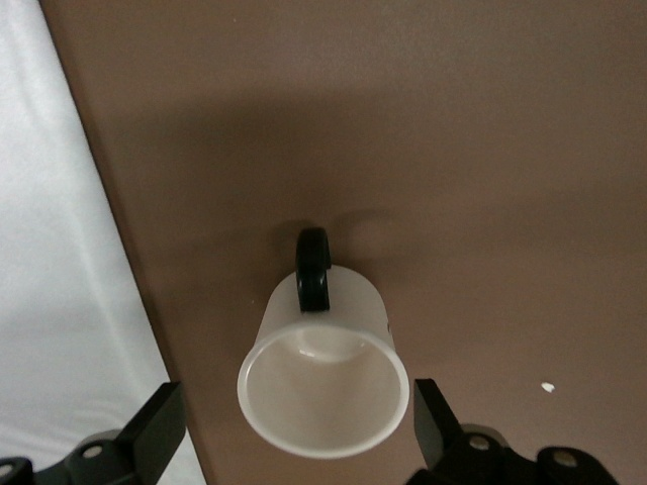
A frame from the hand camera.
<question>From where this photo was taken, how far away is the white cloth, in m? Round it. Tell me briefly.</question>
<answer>In camera coordinates, the white cloth has a depth of 0.32 metres.</answer>
